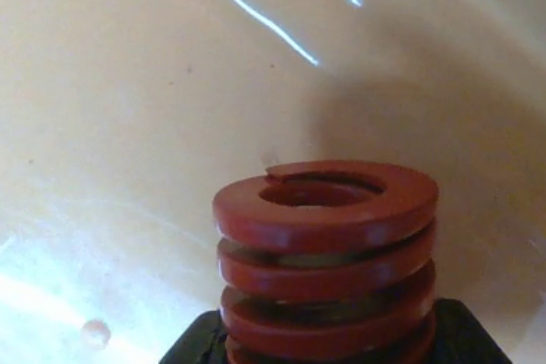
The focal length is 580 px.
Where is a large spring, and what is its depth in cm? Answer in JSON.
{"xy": [324, 249], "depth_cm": 7.1}
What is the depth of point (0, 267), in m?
0.104
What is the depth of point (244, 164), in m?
0.098
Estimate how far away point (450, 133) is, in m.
0.096
